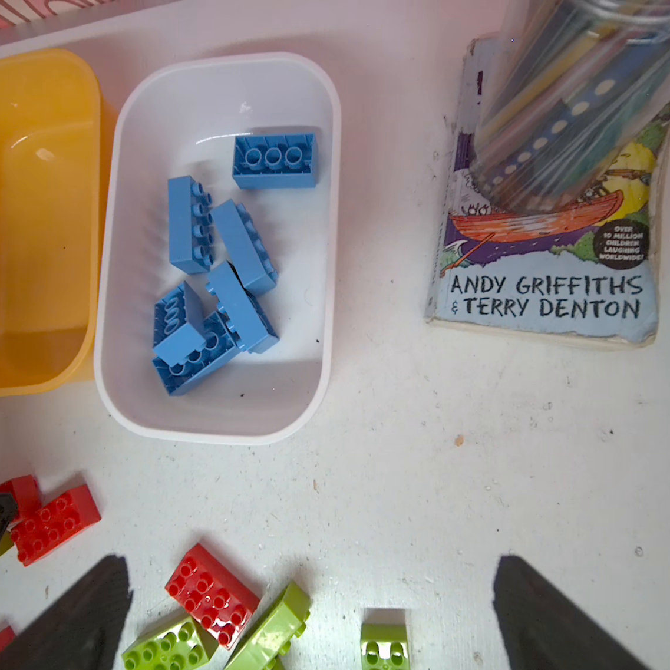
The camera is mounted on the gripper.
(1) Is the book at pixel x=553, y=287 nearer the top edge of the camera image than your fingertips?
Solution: yes
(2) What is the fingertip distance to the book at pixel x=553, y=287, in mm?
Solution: 248 millimetres
